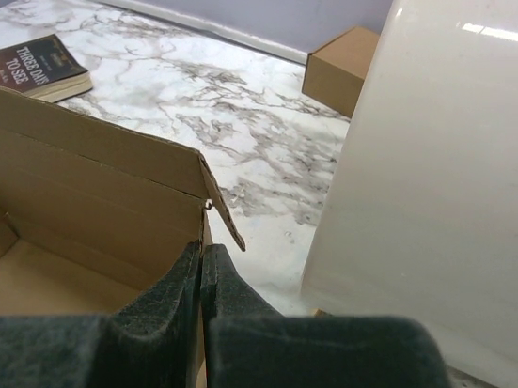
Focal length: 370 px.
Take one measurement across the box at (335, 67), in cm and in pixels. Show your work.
True span ≈ 9.5 cm
Opposite edges: (323, 104), (349, 29)
Span in the image = √((349 - 323)² + (104 - 29)²) = 79 px
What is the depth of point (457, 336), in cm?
14.9
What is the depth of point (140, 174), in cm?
15.5
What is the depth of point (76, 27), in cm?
54.1
